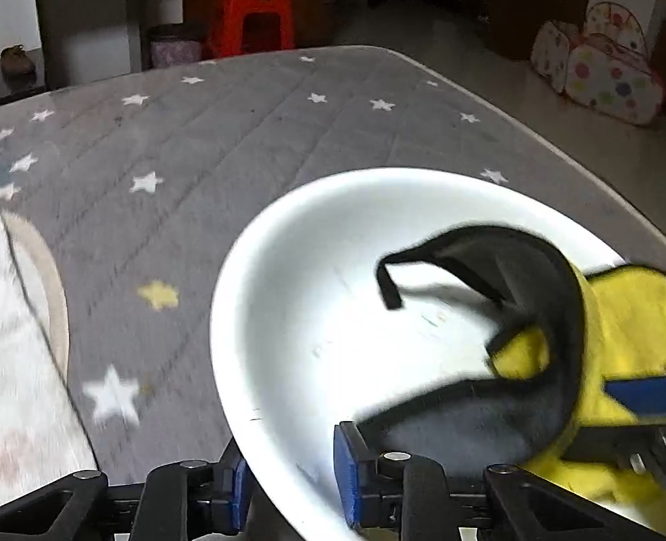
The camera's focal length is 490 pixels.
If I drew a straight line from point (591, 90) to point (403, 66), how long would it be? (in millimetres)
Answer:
2761 millimetres
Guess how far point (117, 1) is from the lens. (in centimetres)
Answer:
169.2 centimetres
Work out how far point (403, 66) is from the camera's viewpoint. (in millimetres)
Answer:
549 millimetres
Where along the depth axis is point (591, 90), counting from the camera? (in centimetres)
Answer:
263.2 centimetres
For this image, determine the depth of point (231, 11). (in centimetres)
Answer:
179.6 centimetres
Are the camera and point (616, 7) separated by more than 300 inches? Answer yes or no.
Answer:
no
